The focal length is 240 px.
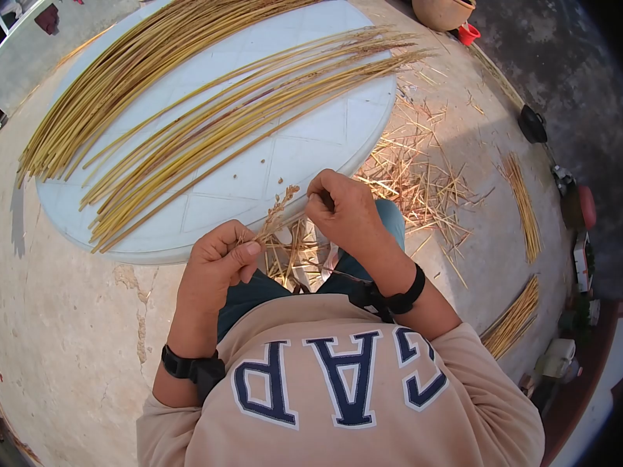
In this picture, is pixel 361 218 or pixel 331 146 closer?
pixel 361 218

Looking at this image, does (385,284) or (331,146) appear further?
(331,146)

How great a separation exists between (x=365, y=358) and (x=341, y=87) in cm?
37.9

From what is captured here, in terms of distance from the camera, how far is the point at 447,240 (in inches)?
43.68

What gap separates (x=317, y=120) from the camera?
1.071ft

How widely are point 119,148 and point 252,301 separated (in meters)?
0.363

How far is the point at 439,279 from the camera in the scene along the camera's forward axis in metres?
1.073

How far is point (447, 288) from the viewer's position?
107.1 cm

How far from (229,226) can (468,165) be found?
5.049ft

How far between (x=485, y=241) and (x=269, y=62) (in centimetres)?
141.1

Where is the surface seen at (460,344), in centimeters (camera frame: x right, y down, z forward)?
(19.9, 14.5, 24.5)

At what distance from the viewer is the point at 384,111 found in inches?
13.68

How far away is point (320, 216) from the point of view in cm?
25.9

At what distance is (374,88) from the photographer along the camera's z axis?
0.356 m

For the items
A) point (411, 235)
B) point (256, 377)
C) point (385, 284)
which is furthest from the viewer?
point (411, 235)

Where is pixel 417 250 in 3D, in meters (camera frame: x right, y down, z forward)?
(0.518, 0.084, 1.087)

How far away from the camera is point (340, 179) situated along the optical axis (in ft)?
0.824

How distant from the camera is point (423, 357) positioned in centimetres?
20.3

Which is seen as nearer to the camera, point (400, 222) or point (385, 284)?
point (385, 284)

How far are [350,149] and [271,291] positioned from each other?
308mm

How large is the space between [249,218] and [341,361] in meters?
0.198

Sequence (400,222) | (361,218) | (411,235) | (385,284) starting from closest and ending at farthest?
(361,218) < (385,284) < (400,222) < (411,235)

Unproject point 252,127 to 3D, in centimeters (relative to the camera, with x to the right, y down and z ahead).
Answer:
(-8.1, -14.9, 30.6)
